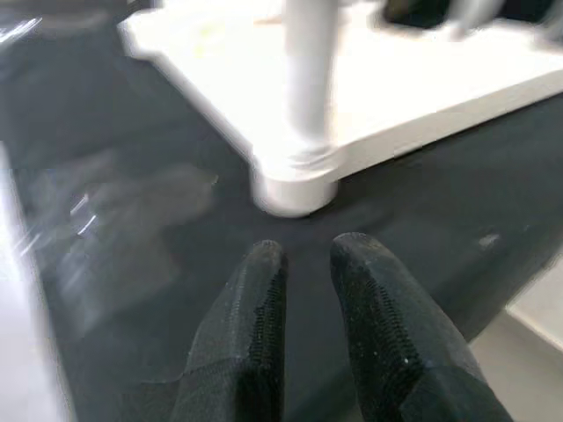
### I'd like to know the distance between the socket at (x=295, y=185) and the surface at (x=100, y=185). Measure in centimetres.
It comes to 14.2 centimetres.

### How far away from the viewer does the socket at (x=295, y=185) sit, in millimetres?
Maybe 212 millimetres.

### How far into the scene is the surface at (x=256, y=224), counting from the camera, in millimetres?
It's roughly 230 millimetres from the lens.

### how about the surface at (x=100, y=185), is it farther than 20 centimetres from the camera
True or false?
True.

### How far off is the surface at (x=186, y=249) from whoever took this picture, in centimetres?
Its depth is about 21.4 centimetres.

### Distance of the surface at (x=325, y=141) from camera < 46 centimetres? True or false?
True.

